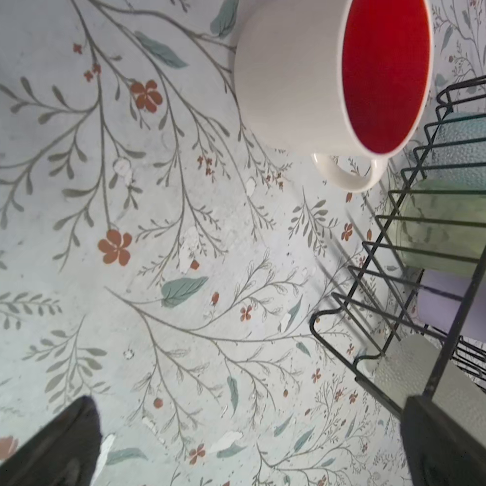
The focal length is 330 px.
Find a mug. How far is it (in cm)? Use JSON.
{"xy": [295, 74], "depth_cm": 15.6}
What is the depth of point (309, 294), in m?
0.29
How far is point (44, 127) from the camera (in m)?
0.14
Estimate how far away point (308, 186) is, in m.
0.26
